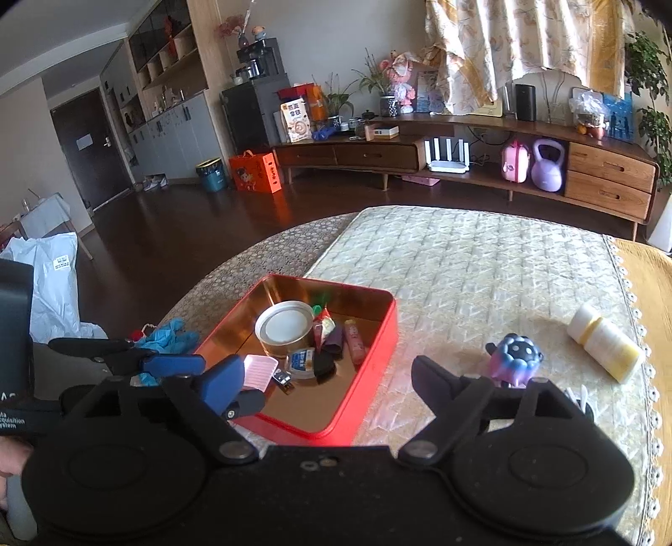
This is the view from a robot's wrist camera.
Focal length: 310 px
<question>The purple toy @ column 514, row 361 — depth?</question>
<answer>251 mm.</answer>
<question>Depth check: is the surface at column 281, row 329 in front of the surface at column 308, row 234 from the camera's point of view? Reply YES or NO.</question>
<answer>YES.</answer>
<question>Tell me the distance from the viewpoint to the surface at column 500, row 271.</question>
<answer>415 mm.</answer>
